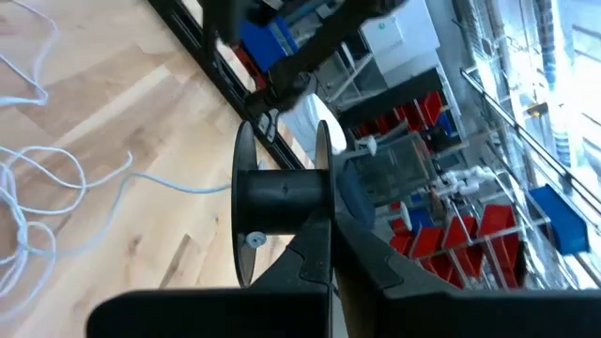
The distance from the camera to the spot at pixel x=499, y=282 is 2964 millimeters.
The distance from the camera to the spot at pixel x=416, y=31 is 4250 millimeters.
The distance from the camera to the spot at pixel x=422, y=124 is 4215 millimeters.
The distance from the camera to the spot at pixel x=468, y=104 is 4864 millimeters.
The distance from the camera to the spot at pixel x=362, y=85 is 5038 millimeters.
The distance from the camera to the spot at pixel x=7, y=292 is 233 millimeters.
